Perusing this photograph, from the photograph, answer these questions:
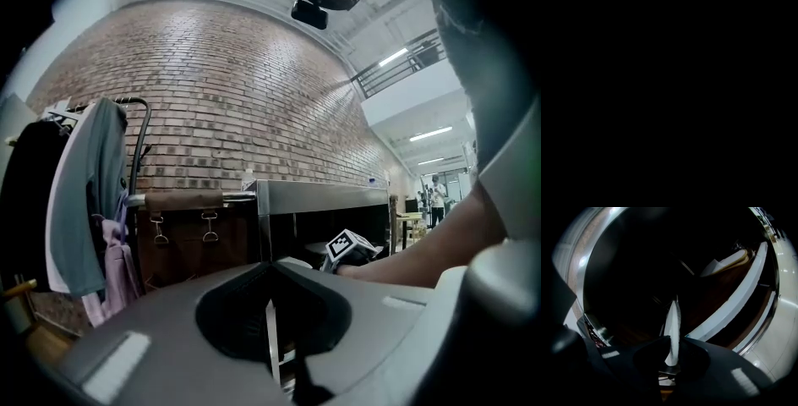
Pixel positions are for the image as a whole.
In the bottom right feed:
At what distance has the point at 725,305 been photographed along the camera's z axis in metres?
0.093

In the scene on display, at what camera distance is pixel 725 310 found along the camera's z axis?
89mm

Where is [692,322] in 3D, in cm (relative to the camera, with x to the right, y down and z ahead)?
(4.5, 3.8, 13.8)

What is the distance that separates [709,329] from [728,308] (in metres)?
0.054

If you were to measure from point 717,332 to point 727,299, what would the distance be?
2.76 inches

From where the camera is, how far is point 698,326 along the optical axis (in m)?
0.114

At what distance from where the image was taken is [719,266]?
0.583 feet

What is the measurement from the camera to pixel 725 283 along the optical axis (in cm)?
13.4

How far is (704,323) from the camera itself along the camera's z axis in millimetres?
108

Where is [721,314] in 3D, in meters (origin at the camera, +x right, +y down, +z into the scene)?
(0.088, 0.015, 0.093)

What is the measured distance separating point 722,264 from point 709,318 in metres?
0.231

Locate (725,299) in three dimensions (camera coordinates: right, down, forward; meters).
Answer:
(0.112, -0.017, 0.105)

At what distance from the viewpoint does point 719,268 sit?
177mm

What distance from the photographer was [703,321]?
11.4 centimetres

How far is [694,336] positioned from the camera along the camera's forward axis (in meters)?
0.107
